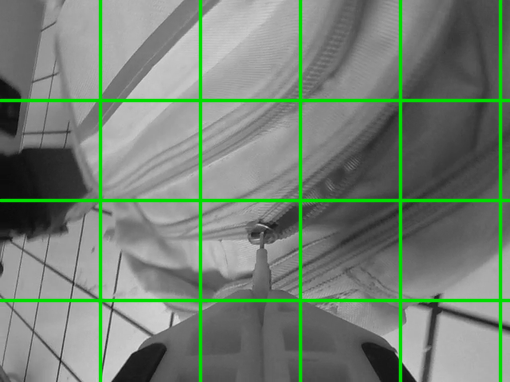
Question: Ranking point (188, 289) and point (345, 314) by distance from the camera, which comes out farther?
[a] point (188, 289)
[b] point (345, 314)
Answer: a

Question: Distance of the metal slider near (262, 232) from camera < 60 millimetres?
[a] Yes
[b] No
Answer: b

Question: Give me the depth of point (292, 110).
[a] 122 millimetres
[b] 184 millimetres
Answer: a

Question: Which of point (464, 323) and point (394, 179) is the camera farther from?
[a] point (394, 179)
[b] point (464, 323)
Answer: b

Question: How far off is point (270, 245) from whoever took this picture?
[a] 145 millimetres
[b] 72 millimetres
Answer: a

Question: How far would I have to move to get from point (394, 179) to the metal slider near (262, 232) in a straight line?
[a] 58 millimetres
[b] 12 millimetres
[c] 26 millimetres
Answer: a

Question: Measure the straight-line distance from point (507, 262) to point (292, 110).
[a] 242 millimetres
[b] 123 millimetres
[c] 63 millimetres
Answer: b

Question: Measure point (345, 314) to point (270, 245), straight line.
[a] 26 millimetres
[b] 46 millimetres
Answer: b

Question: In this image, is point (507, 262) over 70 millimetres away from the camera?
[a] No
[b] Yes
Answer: b

